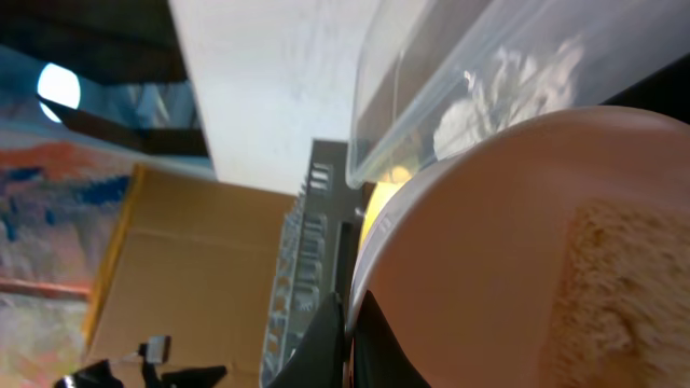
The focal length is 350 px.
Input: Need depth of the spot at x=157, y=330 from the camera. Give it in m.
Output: Depth: 1.076 meters.
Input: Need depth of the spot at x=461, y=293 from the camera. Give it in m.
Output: Depth: 0.129 meters.
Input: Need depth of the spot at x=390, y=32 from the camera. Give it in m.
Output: Depth: 0.270 meters.
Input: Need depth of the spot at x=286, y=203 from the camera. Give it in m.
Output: Depth: 1.276 meters.
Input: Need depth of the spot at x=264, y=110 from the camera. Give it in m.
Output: Depth: 0.775 meters.
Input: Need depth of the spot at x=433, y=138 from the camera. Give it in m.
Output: Depth: 0.252 meters.
